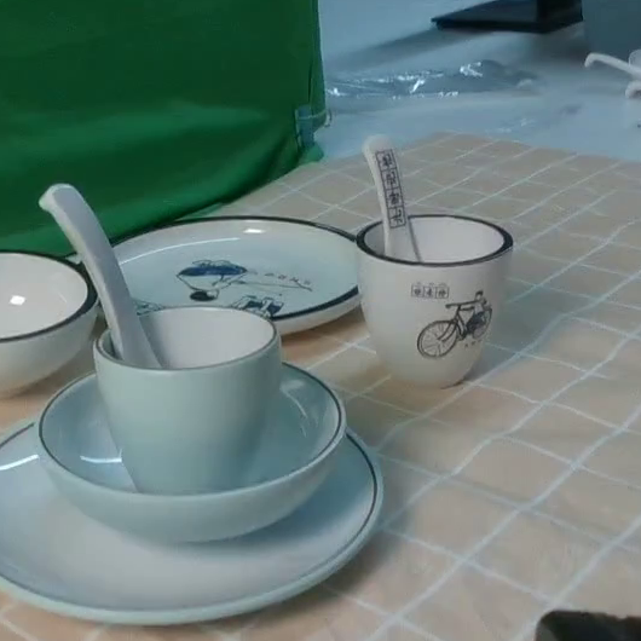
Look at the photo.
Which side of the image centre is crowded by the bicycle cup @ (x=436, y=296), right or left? right
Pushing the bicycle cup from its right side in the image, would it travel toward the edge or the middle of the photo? the middle
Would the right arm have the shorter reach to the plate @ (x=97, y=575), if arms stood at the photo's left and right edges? no
